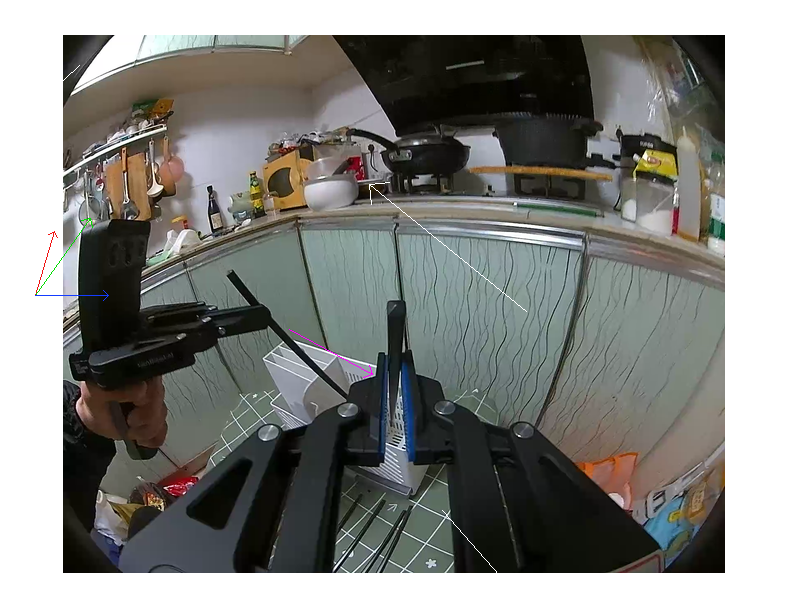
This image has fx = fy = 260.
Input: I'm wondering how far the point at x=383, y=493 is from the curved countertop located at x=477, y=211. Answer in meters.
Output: 0.543
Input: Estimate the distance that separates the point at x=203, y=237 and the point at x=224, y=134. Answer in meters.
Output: 0.633
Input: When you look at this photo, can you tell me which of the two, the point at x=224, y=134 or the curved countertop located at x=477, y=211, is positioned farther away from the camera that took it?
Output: point at x=224, y=134
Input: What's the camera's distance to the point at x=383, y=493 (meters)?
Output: 0.299
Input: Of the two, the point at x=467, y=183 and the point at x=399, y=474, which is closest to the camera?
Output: point at x=399, y=474
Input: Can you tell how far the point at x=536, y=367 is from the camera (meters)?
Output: 0.527
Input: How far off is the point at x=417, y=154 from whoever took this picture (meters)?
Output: 0.697
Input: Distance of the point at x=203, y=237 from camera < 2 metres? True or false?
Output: true
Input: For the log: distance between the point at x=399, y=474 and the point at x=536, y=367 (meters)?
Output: 0.434
